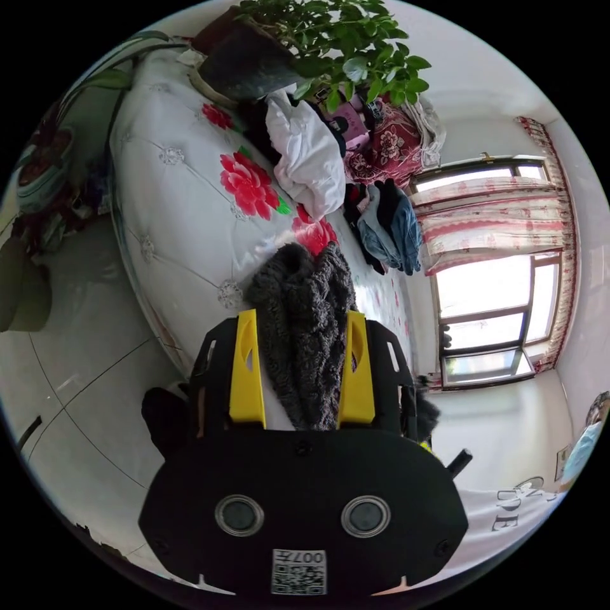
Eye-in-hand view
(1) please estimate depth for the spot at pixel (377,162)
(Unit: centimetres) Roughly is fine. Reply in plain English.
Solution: The distance between the lens and the spot at pixel (377,162) is 70 centimetres.
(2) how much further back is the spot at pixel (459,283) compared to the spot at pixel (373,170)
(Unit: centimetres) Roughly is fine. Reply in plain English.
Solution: The front-to-back separation from the spot at pixel (373,170) back to the spot at pixel (459,283) is 105 centimetres.
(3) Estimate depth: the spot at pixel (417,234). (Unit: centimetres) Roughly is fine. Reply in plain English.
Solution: The estimated depth of the spot at pixel (417,234) from the camera is 57 centimetres.
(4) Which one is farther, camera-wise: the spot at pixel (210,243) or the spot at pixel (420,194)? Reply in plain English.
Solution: Comparing the spot at pixel (420,194) and the spot at pixel (210,243), the more distant object is the spot at pixel (420,194).
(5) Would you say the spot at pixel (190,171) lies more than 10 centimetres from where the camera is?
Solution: Yes.
